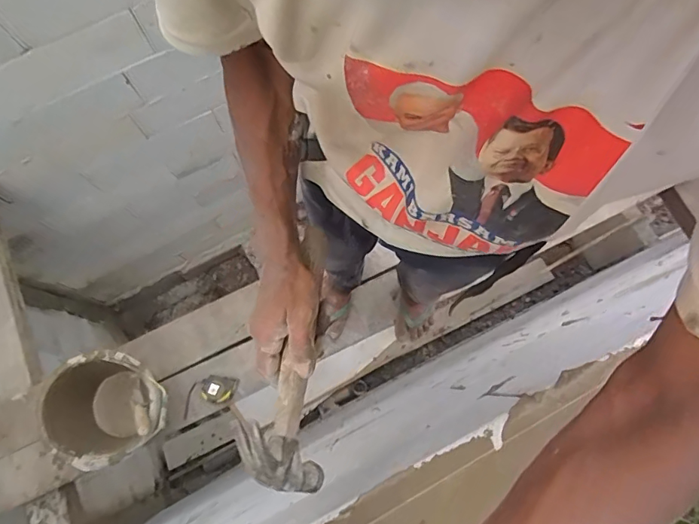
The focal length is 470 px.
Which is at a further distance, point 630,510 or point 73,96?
point 73,96

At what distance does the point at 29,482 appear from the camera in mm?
1410

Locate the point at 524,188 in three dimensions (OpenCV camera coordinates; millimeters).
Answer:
(122, -51, 329)

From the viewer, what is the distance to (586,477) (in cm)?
28.4

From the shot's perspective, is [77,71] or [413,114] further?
[77,71]

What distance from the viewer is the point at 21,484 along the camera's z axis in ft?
4.608

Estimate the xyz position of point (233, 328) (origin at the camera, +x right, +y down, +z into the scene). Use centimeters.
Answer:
(-36.4, 21.0, 148.1)

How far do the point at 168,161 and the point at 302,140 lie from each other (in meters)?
1.962

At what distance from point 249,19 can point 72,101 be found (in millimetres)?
1532

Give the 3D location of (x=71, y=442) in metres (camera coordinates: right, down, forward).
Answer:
(-0.721, 0.467, 1.221)

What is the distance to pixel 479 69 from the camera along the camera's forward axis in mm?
261

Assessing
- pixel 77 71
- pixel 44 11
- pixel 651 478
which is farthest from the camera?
pixel 77 71

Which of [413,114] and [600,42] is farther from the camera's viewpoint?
[413,114]

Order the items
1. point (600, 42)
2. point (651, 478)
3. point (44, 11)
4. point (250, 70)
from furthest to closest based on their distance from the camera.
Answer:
point (44, 11) → point (250, 70) → point (651, 478) → point (600, 42)

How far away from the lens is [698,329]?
24.9 cm

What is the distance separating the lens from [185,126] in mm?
2080

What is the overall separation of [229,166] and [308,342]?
213.0cm

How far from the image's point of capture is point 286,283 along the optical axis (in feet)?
1.633

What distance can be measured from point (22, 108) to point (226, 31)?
1.534 meters

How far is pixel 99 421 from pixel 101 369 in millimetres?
149

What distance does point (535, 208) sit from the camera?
337 mm

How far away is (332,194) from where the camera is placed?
1.798 feet

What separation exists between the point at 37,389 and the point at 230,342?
637mm
